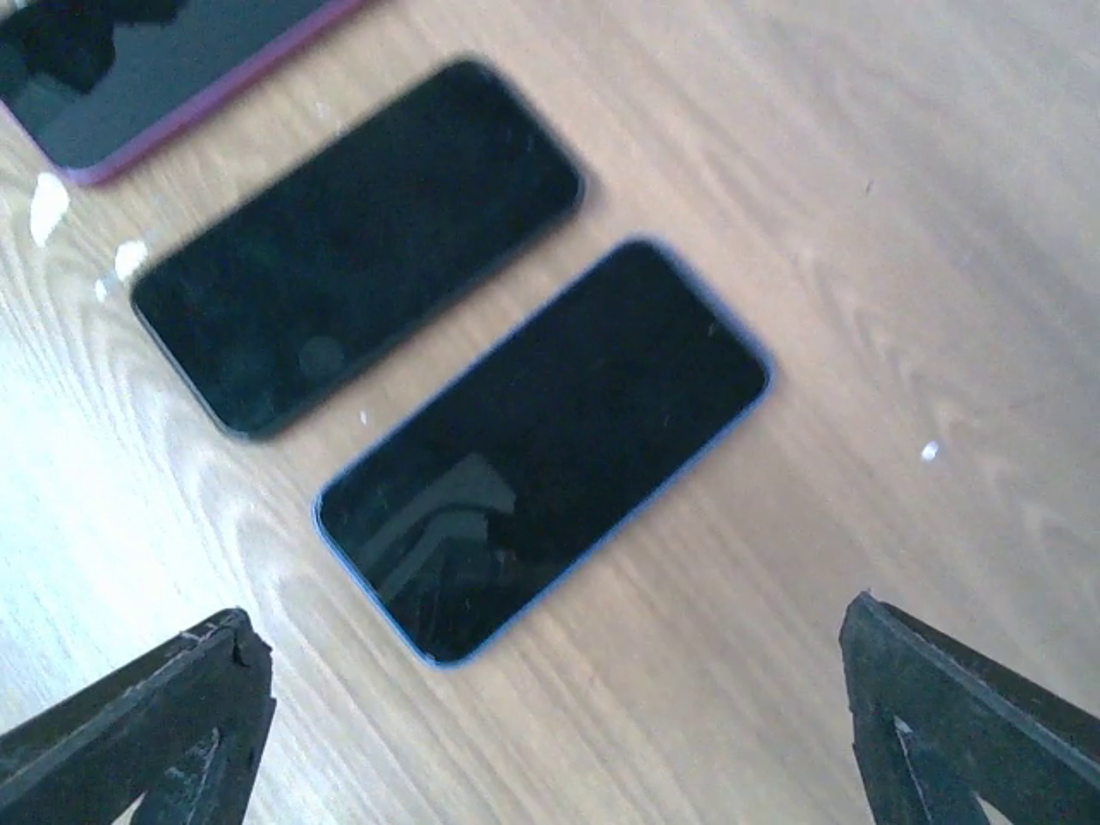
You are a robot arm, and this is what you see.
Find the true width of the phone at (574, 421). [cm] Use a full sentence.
The phone at (574, 421) measures 7.0 centimetres across.
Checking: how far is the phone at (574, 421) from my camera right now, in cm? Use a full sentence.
The distance between the lens and the phone at (574, 421) is 21.9 centimetres.
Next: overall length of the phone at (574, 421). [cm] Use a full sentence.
Along its longest axis, the phone at (574, 421) measures 14.9 centimetres.
